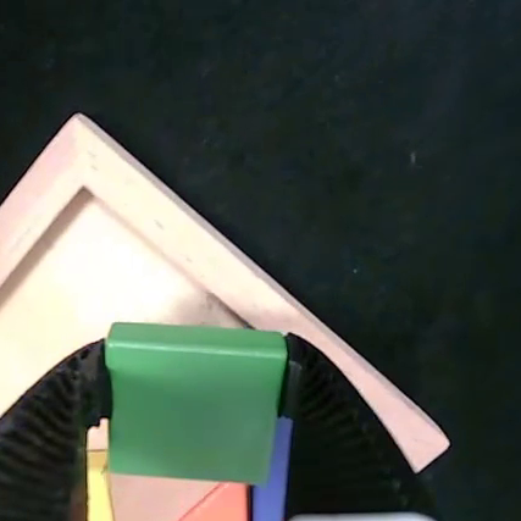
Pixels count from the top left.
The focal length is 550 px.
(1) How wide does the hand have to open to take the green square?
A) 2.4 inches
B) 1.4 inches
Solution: B) 1.4 inches
